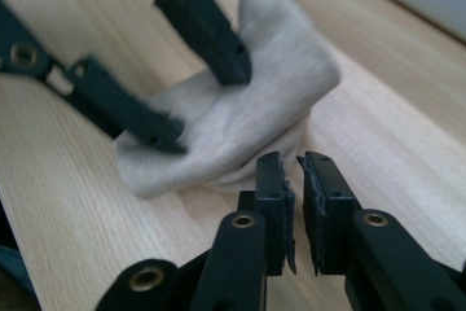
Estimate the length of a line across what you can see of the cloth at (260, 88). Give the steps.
Physical size ≈ 7.7 cm
Opposite edges: (165, 191), (315, 30)
Size in pixels = √((315 - 165)² + (191 - 30)²) = 220 px
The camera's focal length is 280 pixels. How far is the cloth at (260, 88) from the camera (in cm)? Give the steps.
Depth = focal length × physical size / size in pixels = 280 × 7.7 / 220 = 9.8 cm
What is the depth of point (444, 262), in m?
0.104
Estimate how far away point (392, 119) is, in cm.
13.0
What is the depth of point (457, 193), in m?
0.113
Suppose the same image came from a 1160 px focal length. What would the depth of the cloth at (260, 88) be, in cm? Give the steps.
Depth = focal length × physical size / size in pixels = 1160 × 7.7 / 220 = 40.6 cm
